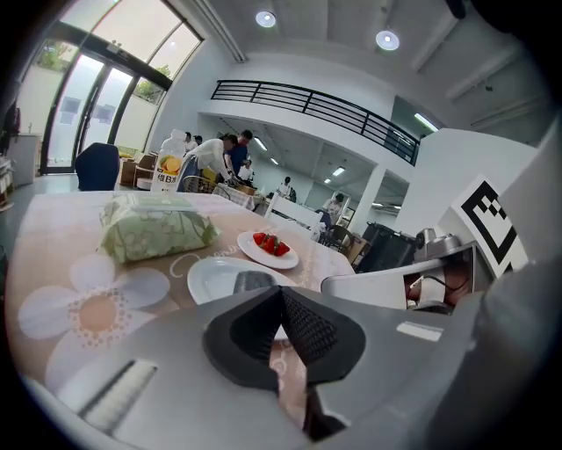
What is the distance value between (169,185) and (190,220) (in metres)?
0.21

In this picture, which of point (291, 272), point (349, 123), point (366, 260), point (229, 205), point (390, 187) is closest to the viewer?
point (291, 272)

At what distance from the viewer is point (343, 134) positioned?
2.60 m

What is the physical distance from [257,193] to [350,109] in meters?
3.30

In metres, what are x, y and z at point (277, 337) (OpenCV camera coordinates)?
(-0.003, 0.115, 0.110)

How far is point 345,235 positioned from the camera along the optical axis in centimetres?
265.5

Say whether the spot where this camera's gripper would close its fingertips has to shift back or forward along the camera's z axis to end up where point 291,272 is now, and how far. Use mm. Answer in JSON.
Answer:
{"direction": "forward", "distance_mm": 154}

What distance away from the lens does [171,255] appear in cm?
16.3

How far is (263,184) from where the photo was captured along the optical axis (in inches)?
194.09

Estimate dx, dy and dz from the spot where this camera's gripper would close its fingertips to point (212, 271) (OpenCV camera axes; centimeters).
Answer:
(-10.1, 1.2, 5.6)

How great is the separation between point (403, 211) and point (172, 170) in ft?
12.94

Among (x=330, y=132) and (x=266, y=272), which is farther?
(x=330, y=132)

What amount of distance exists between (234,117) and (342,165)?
3.45m

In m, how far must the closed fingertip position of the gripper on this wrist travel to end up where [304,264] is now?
0.23

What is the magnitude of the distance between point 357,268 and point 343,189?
3.45 meters

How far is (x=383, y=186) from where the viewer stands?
339.1cm

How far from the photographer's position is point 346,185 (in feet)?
14.97

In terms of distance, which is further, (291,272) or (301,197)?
(301,197)

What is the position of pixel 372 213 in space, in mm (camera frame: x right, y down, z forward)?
(3326, -386, 4238)

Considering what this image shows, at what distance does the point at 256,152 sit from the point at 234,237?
538.9 cm

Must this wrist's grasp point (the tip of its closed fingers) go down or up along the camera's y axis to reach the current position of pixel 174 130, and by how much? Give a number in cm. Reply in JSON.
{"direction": "up", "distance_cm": 28.5}

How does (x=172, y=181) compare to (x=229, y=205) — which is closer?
(x=172, y=181)

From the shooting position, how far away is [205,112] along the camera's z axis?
115.90 inches

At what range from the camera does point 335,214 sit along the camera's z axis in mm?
3312

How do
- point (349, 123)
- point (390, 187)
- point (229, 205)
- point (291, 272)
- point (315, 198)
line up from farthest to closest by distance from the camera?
point (315, 198) → point (390, 187) → point (349, 123) → point (229, 205) → point (291, 272)

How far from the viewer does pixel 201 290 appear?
12.6cm

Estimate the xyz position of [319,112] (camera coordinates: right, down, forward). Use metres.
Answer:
(0.962, -2.802, 2.679)
